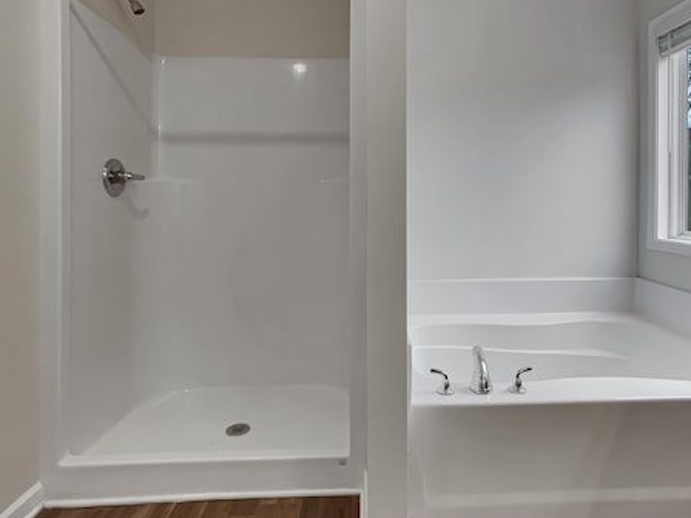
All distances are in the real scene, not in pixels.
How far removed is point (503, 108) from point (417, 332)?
1261 mm

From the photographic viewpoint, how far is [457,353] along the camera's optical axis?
2.31 m

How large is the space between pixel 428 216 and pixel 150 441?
164cm

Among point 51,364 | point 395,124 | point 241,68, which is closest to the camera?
point 395,124

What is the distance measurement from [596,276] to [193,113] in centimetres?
227

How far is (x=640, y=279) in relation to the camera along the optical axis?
2577 millimetres

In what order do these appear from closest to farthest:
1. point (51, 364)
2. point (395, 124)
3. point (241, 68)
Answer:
point (395, 124) < point (51, 364) < point (241, 68)

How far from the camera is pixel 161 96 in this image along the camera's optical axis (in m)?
2.59

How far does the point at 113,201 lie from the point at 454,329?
5.37ft

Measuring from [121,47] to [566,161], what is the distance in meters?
2.21

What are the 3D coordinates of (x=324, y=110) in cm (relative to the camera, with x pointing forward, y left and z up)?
(256, 10, 76)

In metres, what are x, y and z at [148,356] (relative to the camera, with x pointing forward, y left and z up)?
(2.53, 0.94, -0.47)

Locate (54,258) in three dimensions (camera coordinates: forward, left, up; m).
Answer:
(1.83, 1.00, 0.01)

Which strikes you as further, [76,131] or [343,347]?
[343,347]

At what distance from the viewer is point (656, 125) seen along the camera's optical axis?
96.4 inches

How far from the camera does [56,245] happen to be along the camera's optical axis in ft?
6.00

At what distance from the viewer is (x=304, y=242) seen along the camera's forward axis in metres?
2.61

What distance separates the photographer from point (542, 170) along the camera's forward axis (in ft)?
8.60

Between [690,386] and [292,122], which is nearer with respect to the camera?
[690,386]

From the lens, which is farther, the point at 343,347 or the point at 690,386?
the point at 343,347

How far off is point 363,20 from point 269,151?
3.34 ft

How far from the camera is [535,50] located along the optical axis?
258 centimetres

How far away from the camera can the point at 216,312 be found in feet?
8.64
